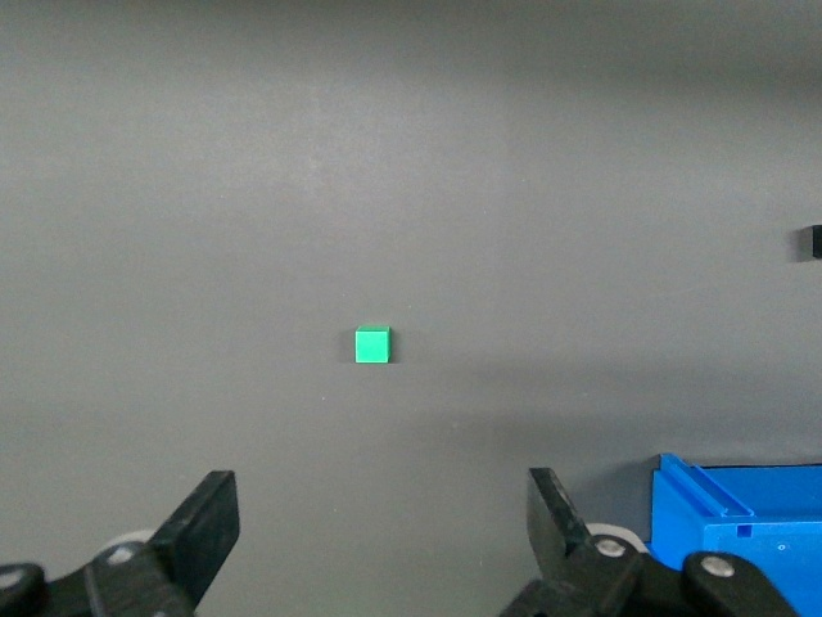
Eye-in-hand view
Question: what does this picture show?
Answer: it shows a plain grey surface with a few objects on it, seen from a camera above a black two-fingered gripper.

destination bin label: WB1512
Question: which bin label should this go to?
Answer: bin WB1512

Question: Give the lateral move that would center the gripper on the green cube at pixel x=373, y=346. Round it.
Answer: left: 4 cm

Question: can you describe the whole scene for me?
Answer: a small green cube sits on a mostly empty grey surface, with part of a blue plastic container in the bottom right corner. a black object is just peeking in at the right edge. two black gripper fingers reach in from the bottom.

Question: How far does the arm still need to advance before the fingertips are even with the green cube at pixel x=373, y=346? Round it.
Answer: 39 cm

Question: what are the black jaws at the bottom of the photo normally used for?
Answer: they're used for gripping and picking things up.

